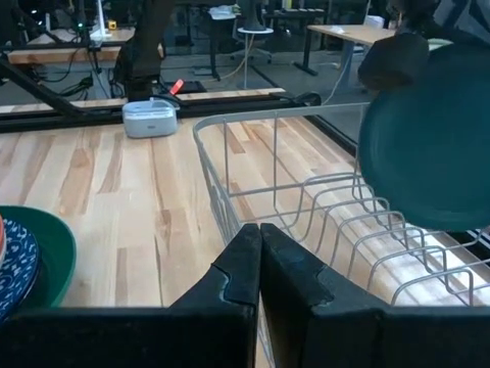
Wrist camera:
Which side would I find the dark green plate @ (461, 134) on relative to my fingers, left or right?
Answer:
right
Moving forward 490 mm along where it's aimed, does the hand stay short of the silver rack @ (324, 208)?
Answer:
no
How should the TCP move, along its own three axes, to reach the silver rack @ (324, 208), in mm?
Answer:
right: 101 mm / down: 130 mm / forward: 301 mm
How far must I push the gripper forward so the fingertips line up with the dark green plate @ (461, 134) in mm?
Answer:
248 mm
